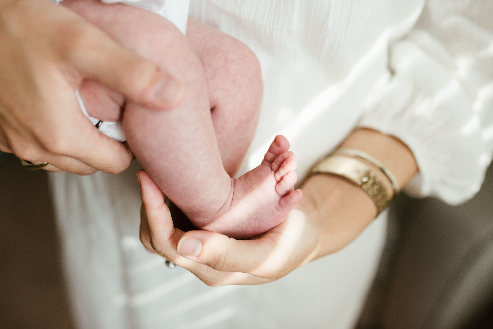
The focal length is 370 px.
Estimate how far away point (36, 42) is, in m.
0.16
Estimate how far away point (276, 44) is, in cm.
23.5
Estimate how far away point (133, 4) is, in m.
0.17
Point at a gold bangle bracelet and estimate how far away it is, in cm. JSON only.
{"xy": [355, 177], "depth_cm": 27.1}
